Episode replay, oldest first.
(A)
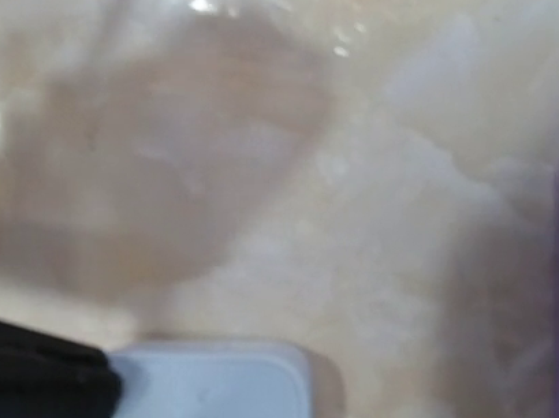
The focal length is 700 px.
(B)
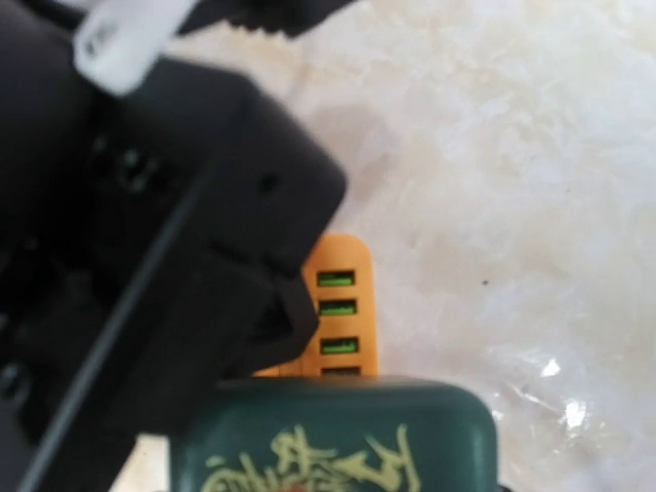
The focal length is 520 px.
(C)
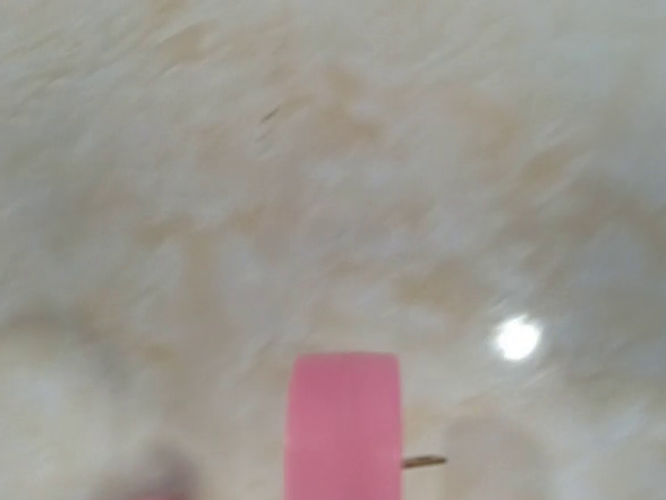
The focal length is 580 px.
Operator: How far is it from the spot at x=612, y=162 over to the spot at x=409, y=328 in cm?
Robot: 9.6 centimetres
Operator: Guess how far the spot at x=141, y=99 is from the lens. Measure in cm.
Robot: 30.8 centimetres
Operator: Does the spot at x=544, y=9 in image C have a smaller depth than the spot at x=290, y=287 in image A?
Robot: no
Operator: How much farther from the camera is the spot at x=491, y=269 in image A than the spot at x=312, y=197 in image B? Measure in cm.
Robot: 6.8 centimetres
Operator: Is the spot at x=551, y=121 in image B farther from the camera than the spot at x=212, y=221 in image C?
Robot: no
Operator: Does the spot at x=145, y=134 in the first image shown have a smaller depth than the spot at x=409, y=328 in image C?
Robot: yes
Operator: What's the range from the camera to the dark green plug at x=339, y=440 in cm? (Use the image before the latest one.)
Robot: 8.2 centimetres
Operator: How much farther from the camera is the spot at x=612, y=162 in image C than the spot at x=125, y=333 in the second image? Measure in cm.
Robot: 14.0 centimetres
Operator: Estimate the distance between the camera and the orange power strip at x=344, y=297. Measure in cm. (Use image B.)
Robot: 16.7 centimetres
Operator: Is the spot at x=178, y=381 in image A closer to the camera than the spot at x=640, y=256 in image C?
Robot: yes
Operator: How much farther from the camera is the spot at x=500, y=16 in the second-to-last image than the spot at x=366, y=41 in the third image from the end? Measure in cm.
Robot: 8.5 centimetres
